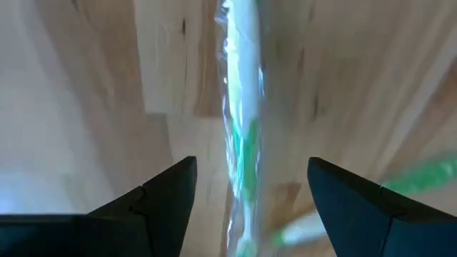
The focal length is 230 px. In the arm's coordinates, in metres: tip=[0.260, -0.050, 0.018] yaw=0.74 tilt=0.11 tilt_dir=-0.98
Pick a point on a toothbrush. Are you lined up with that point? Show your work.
Toothbrush: at (427, 177)
Going straight down, the gripper lands at: (249, 156)
Error right in the image: about 0.103 m
Error up in the image: about -0.017 m
Image right, in the arm's axes = (cos(yaw), sin(yaw)) = (cos(0.74), sin(0.74)) = (0.738, 0.674)
Image up, in the arm's axes = (-sin(yaw), cos(yaw)) = (-0.674, 0.738)
Move = error right * image right + error up * image up = 0.103 * (0.738, 0.674) + (-0.017) * (-0.674, 0.738) = (0.087, 0.057) m
New position = tip + move = (0.260, -0.050) + (0.087, 0.057) = (0.347, 0.007) m
Length of the move = sqrt(0.087^2 + 0.057^2) = 0.104 m
Lined up (within 0.02 m)? 0.104 >= 0.02, so no
